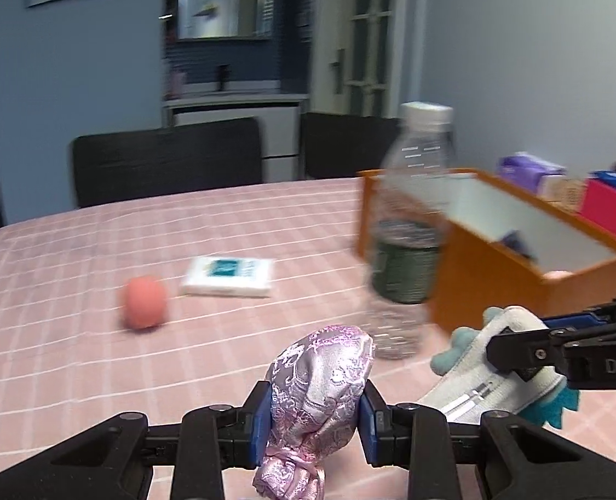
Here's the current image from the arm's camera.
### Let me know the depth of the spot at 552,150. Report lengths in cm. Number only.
92.2

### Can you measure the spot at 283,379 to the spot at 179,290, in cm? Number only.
35.4

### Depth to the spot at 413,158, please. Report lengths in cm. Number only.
30.5

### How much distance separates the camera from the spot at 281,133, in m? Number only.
2.286

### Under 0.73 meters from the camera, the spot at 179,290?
yep

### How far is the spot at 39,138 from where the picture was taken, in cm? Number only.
167.2

